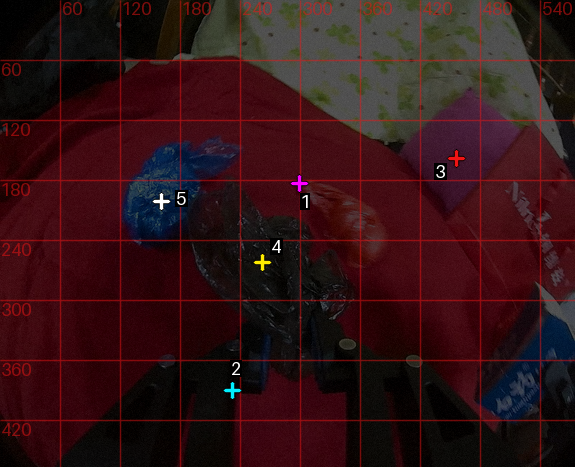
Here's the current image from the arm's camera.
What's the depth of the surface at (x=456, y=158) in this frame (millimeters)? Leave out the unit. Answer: 405
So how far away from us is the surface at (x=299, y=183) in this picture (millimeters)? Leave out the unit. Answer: 288
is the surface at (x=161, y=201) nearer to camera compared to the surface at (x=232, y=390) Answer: No
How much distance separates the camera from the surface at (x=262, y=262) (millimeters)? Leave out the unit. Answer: 96
